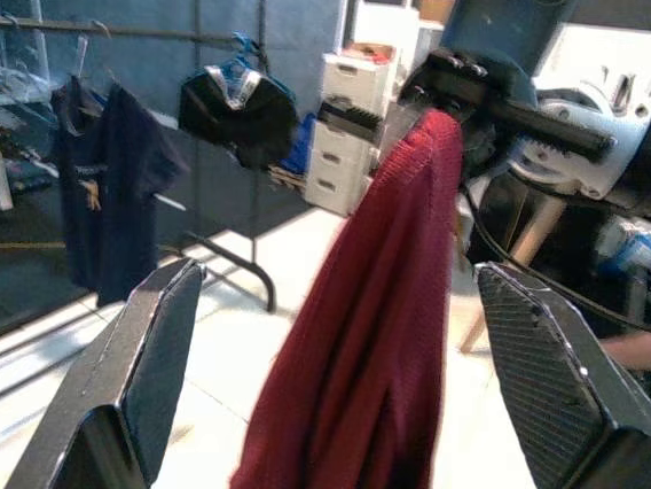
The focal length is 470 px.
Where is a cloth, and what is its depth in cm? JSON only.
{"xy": [115, 158], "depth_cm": 91.1}
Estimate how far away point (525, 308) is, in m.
0.091
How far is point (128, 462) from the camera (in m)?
0.069
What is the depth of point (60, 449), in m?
0.061
